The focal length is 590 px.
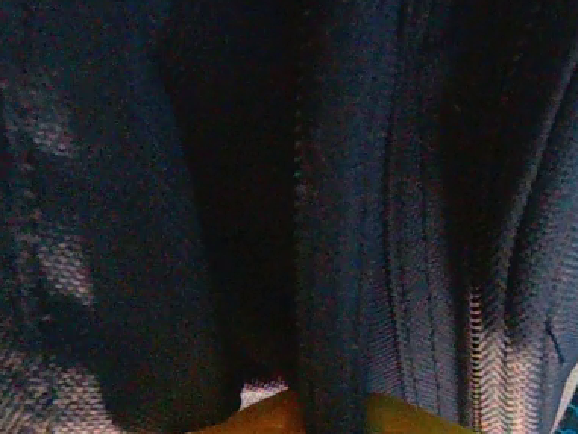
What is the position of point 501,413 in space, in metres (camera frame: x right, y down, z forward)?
(0.038, 0.036, 0.104)

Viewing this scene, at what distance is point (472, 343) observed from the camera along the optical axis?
0.328 feet

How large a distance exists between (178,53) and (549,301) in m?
0.07

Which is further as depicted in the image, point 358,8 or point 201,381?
point 201,381

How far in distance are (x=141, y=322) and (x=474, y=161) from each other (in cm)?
5.4

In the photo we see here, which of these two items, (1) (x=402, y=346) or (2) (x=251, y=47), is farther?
(1) (x=402, y=346)

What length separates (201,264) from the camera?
3.18 inches

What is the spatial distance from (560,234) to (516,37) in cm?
3.1

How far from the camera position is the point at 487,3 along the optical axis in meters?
0.08

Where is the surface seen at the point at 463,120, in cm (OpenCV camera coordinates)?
(2.6, -1.5, 8.7)

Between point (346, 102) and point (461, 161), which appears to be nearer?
point (346, 102)

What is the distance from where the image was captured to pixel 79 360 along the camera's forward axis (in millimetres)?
81

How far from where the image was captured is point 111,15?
0.07 meters

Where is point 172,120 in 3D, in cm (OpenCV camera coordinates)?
(-1.4, -1.2, 7.3)

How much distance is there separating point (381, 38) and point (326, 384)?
0.135 ft

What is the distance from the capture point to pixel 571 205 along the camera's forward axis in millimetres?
88

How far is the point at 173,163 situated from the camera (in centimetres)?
7.5

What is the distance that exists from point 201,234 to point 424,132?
0.04 m

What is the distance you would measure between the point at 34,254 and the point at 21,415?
0.076 ft

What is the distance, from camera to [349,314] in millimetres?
70

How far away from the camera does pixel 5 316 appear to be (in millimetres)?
74
